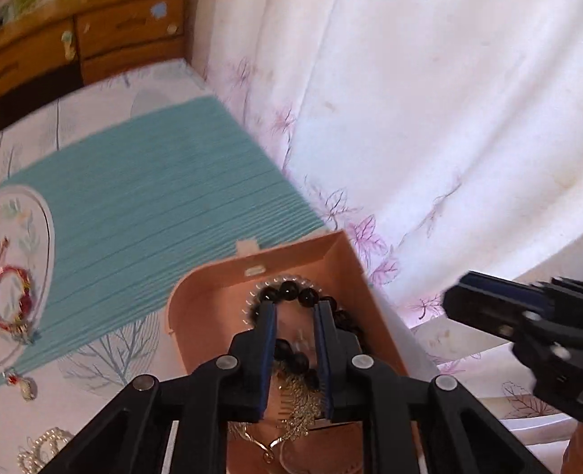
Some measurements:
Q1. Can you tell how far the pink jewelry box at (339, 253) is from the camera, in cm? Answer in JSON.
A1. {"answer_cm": 20.6}

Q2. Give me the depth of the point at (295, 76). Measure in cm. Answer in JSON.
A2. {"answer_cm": 39.5}

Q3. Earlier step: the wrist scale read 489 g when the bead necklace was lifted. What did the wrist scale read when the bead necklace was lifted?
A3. The wrist scale read 489 g.

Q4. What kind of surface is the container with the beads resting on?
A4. A table with a floral cover

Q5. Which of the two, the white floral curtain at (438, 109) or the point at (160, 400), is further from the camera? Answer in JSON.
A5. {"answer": "white floral curtain at (438, 109)"}

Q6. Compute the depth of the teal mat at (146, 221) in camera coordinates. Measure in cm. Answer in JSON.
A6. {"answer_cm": 21.7}

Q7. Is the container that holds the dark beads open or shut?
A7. The container is open, with the beads visible inside.

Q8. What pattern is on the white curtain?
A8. Pink and purple flowers

